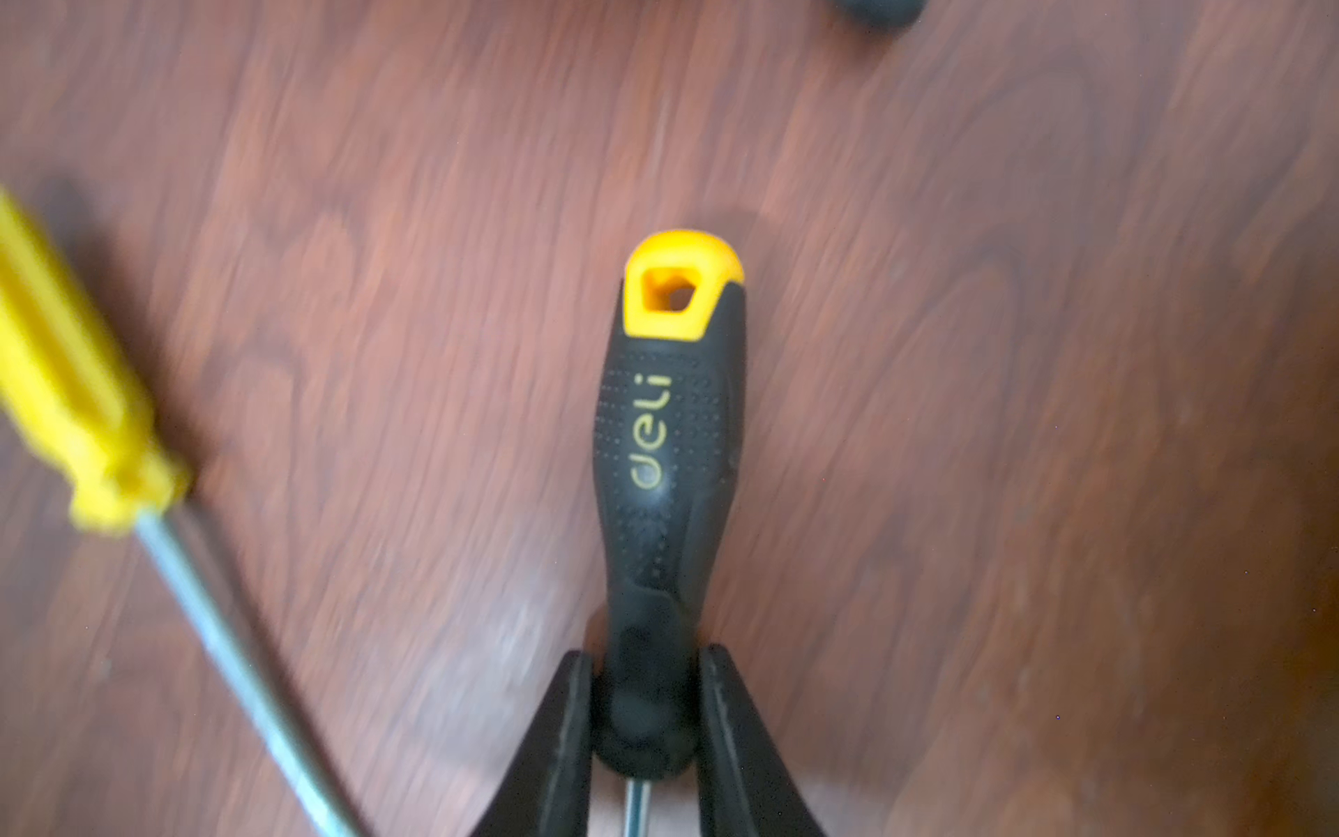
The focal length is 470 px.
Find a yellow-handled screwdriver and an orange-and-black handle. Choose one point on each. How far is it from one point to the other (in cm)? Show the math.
Yellow-handled screwdriver: pixel (91, 446), depth ≈ 9.0 cm
Orange-and-black handle: pixel (671, 388), depth ≈ 7.7 cm
Gap across the image ≈ 11.1 cm
Depth gap = 9.0 - 7.7 = 1.3 cm
Total distance = √(gap across the image² + depth gap²) = √(11.1² + 1.3²) = 11.2 cm
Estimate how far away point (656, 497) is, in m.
0.076
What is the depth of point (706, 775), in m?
0.064
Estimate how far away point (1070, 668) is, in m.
0.092
